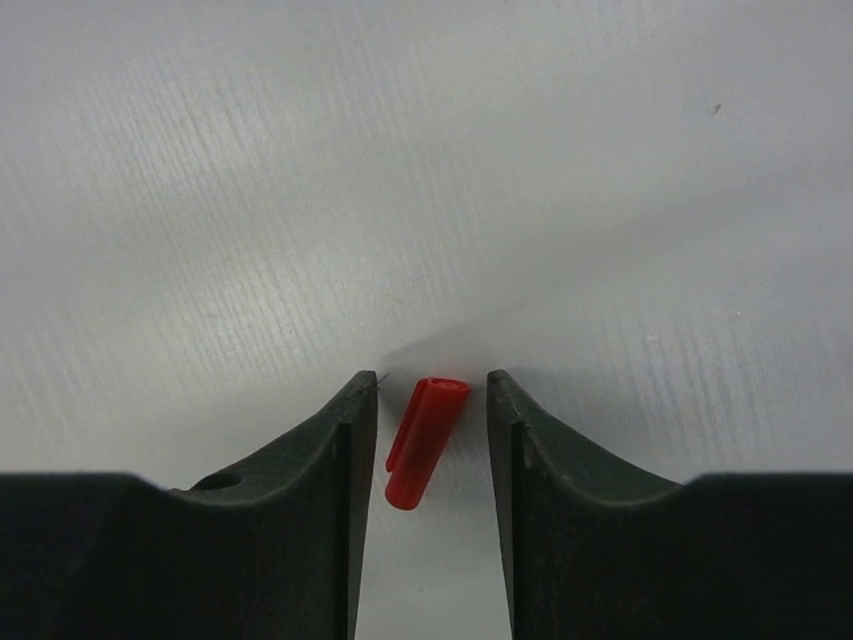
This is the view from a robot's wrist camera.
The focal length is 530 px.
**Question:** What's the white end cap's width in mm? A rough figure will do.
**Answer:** I'd need a view that shows the white end cap, and this one doesn't.

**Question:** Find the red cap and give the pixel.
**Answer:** (427, 440)

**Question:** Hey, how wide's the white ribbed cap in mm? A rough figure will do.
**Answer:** I don't see a white ribbed cap.

